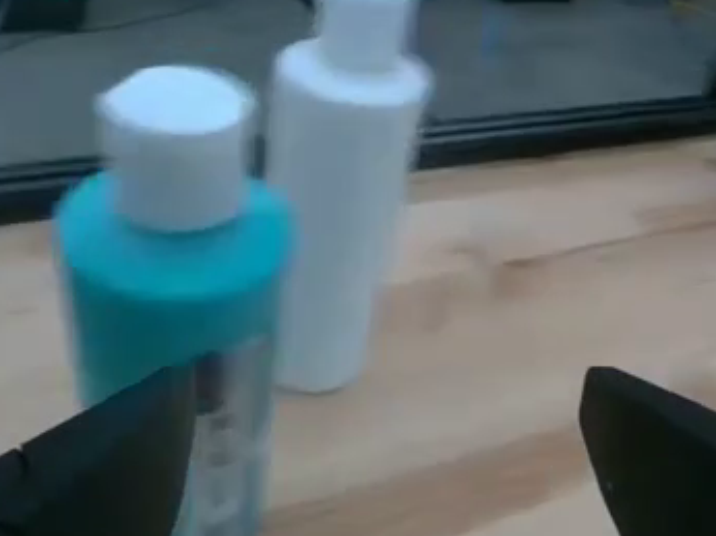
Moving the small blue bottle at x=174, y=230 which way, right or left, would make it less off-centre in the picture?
Right
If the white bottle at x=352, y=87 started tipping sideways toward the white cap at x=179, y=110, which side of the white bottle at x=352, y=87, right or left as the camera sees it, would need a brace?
Left
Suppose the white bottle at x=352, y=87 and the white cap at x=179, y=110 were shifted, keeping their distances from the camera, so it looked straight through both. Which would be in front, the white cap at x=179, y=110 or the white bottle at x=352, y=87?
The white cap
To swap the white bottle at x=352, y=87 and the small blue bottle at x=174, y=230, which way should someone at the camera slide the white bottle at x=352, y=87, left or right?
Left
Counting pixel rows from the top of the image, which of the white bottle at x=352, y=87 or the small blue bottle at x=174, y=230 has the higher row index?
The small blue bottle
